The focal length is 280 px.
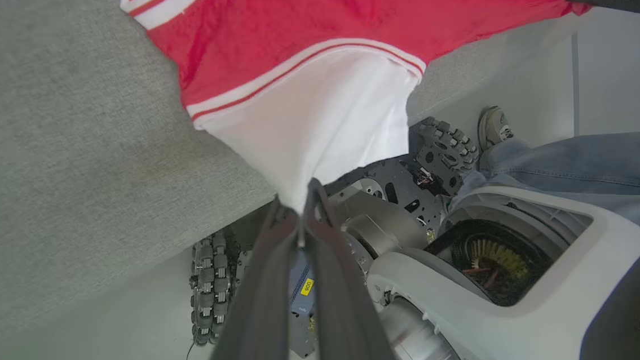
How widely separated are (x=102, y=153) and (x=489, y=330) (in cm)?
28.9

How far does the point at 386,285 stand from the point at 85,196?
26.8cm

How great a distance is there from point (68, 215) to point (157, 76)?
107 mm

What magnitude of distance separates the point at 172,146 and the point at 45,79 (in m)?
0.076

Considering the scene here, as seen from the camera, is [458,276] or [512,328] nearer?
[512,328]

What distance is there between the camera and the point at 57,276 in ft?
0.583

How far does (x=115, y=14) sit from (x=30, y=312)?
0.675ft

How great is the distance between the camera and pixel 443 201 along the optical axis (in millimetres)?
700

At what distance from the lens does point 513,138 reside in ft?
2.935

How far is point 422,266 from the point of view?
0.269 metres

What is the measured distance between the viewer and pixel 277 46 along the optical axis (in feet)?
0.582

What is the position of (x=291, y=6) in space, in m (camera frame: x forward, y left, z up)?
(0.180, 0.019, 0.117)

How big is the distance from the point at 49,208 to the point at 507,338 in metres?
0.315

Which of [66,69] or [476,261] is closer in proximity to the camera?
[66,69]

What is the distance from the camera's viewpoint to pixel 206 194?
0.690 ft

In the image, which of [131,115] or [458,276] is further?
[458,276]

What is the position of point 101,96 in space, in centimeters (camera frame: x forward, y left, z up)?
(15.6, 13.1, 5.0)

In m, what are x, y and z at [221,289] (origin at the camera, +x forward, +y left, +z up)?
(0.472, 0.168, -0.186)

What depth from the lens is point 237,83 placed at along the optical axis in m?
0.170

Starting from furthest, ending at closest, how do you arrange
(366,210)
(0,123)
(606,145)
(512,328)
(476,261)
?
(606,145), (366,210), (476,261), (512,328), (0,123)

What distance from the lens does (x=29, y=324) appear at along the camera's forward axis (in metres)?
0.176

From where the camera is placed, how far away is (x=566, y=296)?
0.206 m

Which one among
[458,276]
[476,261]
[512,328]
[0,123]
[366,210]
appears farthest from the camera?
[366,210]
